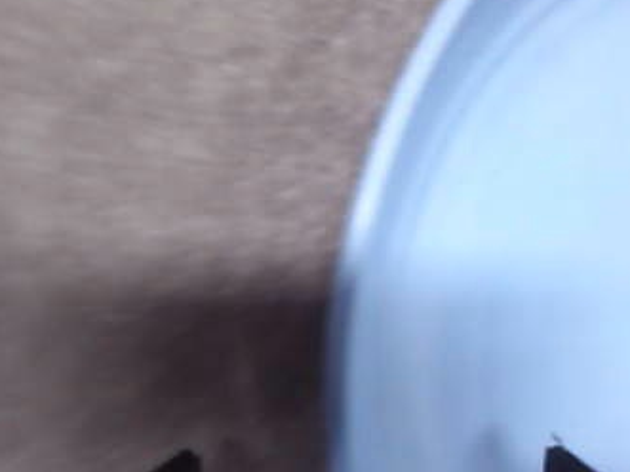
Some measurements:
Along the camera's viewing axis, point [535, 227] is 0.150 metres out.
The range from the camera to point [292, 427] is 0.140 metres.
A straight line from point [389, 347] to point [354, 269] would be 0.014 metres long.
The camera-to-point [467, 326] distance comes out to 0.146 metres.
